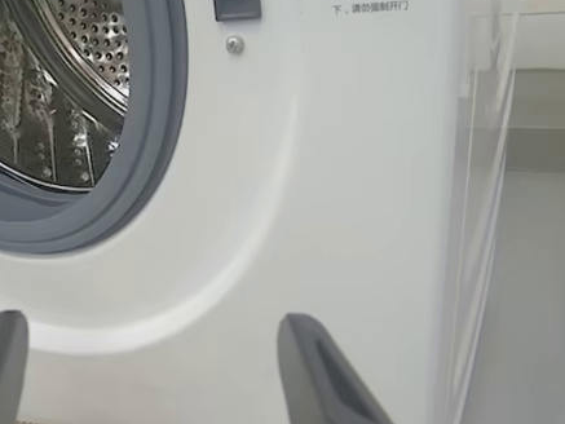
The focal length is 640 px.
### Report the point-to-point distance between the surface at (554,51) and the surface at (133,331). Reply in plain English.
Between the surface at (554,51) and the surface at (133,331), the distance is 40.5 inches.

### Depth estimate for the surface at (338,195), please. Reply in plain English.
The depth of the surface at (338,195) is 12.6 inches.

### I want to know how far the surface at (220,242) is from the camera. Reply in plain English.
In this image, the depth of the surface at (220,242) is roughly 14.8 inches.

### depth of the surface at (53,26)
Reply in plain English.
From the lens, the surface at (53,26) is about 29.6 inches away.

